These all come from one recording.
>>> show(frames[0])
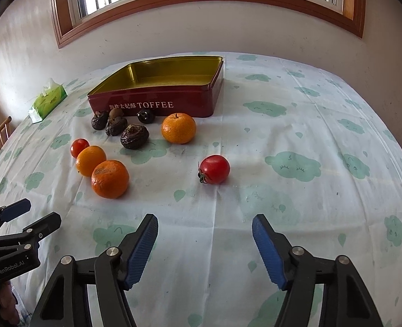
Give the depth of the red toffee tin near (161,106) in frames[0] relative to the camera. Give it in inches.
9.6 inches.

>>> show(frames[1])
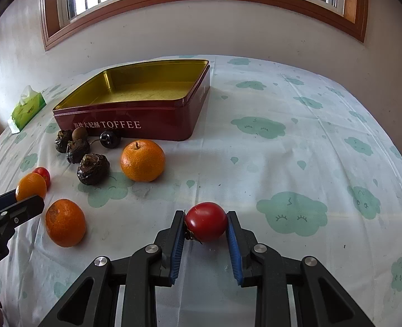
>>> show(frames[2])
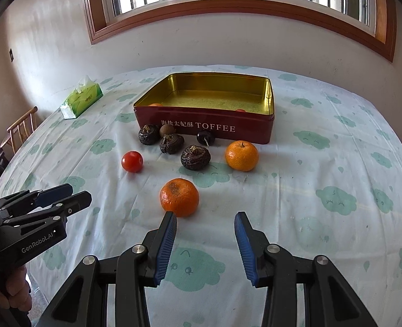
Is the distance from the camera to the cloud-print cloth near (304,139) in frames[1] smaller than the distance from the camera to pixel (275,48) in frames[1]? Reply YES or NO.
YES.

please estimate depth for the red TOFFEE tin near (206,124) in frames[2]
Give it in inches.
10.1 inches.

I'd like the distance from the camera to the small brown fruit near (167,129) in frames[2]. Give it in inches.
10.4 inches.

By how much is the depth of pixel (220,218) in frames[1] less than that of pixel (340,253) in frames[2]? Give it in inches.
0.8 inches.

